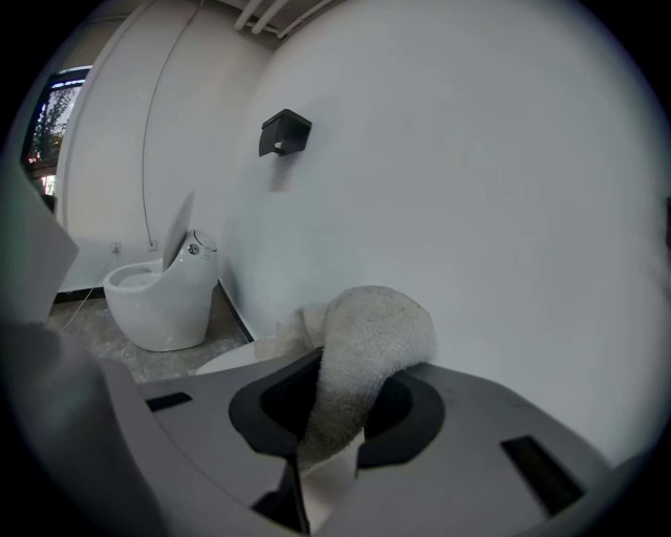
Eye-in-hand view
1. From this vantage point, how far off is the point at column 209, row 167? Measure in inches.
About 41.6 inches.
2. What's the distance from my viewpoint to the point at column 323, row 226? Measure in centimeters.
44.8 centimeters.
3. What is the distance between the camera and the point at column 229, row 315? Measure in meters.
I'd say 1.043 meters.
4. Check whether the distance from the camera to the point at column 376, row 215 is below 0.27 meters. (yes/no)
no
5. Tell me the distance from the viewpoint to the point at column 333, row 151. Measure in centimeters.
Estimated at 40.6 centimeters.
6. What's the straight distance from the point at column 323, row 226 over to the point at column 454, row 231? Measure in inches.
My estimate is 12.9 inches.
